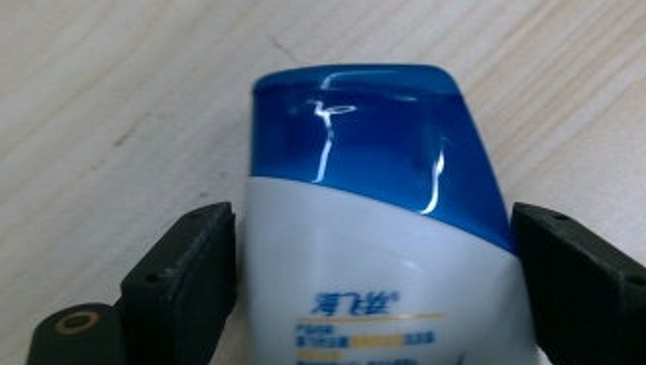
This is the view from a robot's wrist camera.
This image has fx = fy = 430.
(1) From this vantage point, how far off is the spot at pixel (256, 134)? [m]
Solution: From the viewpoint of this photo, the spot at pixel (256, 134) is 0.083 meters away.
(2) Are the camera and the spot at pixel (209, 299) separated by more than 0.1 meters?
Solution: Nope
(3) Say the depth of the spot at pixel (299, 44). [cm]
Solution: The camera is separated from the spot at pixel (299, 44) by 11.5 centimeters.
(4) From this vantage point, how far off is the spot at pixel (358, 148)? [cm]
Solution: The distance from the camera to the spot at pixel (358, 148) is 7.5 centimeters.
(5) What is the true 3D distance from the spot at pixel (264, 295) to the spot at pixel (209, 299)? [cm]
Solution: distance from the spot at pixel (264, 295) to the spot at pixel (209, 299) is roughly 1.0 centimeters
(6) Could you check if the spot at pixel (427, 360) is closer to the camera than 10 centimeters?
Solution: Yep
